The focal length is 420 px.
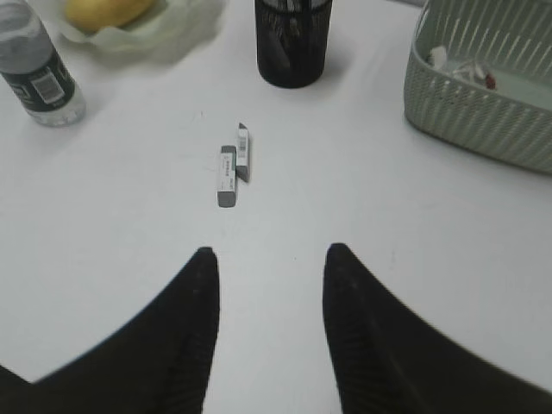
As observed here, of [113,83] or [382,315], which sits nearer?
[382,315]

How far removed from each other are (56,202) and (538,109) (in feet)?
1.364

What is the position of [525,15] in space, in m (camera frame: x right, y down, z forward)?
(0.248, -0.176, 0.426)

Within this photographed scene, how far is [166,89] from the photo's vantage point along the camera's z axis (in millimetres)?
460

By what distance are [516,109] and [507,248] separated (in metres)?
0.116

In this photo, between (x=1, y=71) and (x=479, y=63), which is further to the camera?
(x=479, y=63)

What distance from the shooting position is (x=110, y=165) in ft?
1.338

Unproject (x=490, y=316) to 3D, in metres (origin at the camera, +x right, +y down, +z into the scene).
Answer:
(0.166, 0.098, 0.334)

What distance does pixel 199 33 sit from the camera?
508 millimetres

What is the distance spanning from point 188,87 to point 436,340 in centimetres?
43.0

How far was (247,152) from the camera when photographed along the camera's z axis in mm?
404

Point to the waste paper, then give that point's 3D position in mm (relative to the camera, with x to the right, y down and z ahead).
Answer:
[470, 70], at (200, -126, 443)

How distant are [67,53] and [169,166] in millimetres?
206

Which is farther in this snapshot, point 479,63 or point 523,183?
point 479,63

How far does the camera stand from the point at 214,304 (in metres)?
0.110

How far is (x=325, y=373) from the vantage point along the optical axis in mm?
313

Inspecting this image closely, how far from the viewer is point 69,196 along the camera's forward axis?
0.390 m

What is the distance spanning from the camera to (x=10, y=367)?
316 millimetres
